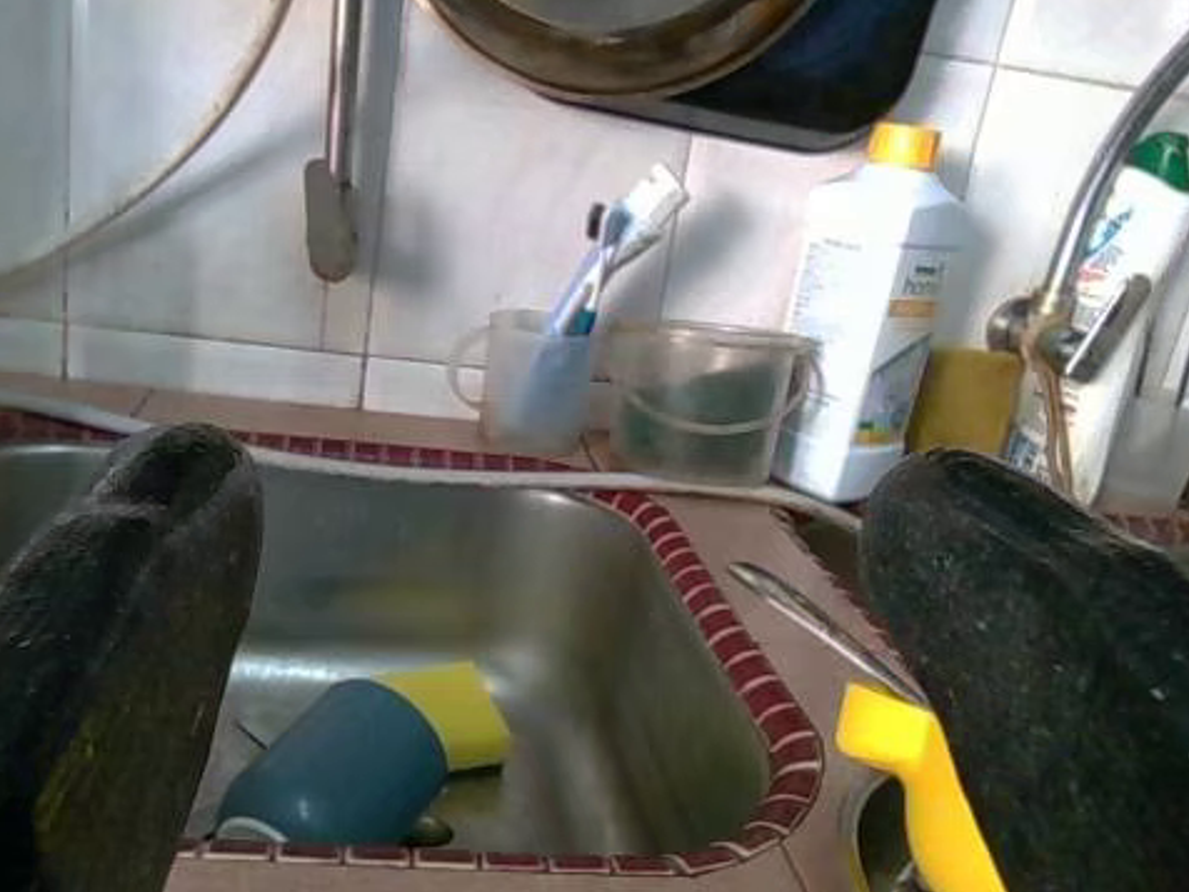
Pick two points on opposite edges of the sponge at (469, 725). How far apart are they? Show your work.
Actual span ≈ 7.4 cm
Endpoints: (424, 671), (501, 763)
Span in the image = √((501 - 424)² + (763 - 671)²) = 120 px
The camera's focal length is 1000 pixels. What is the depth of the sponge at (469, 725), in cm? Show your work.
Distance from the camera = focal length × actual span / span in the image = 1000 × 7.4 / 120 = 61.7 cm
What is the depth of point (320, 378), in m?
0.677
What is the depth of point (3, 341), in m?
0.646
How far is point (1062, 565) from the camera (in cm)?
7.6
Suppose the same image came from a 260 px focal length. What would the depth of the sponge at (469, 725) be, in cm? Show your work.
Distance from the camera = focal length × actual span / span in the image = 260 × 7.4 / 120 = 16.0 cm
